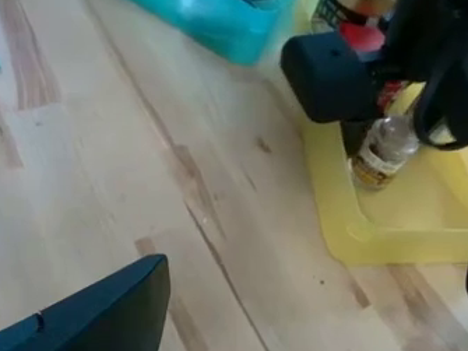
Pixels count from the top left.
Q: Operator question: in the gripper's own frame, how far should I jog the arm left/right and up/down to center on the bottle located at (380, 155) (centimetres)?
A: 6.0 centimeters right and 3.7 centimeters down
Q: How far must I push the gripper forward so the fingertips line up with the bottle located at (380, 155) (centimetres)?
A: approx. 24.9 centimeters
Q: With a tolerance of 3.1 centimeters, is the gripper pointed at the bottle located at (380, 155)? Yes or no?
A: no
